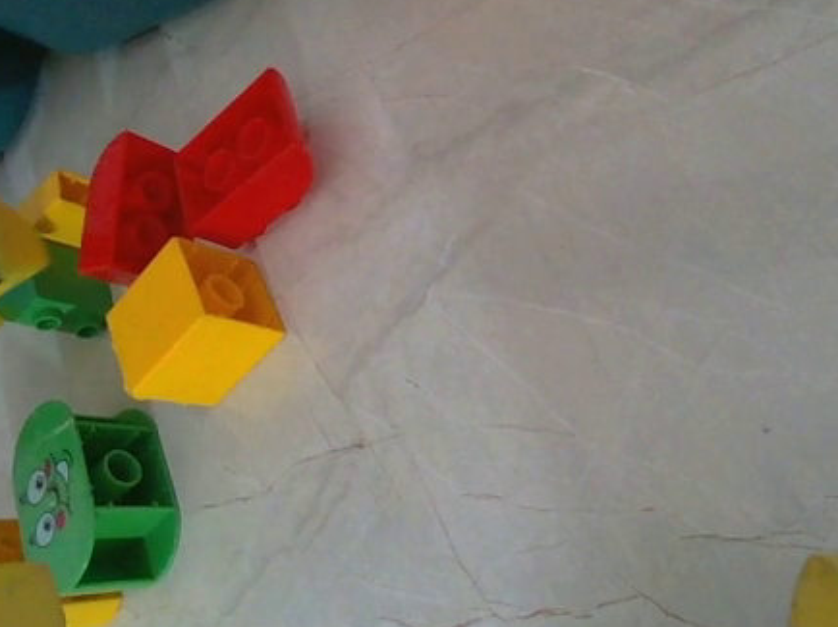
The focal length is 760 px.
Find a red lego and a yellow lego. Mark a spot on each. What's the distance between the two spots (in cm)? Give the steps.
Red lego: at (248, 166), depth ≈ 22.1 cm
Yellow lego: at (195, 321), depth ≈ 20.9 cm
Difference across the image ≈ 4.6 cm
Depth difference = 22.1 - 20.9 = 1.2 cm
Total distance = √(difference across the image² + depth difference²) = √(4.6² + 1.2²) = 4.8 cm
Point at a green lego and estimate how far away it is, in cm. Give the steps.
Pixel: (66, 301)
Edges: (47, 328), (67, 248)
Span in pixels = √((67 - 47)² + (328 - 248)²) = 82 px
True span ≈ 3.1 cm
Depth = focal length · true span / span in pixels = 760 · 3.1 / 82 = 28.7 cm
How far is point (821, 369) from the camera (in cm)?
14.4
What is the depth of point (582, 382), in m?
0.17
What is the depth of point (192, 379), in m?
0.23
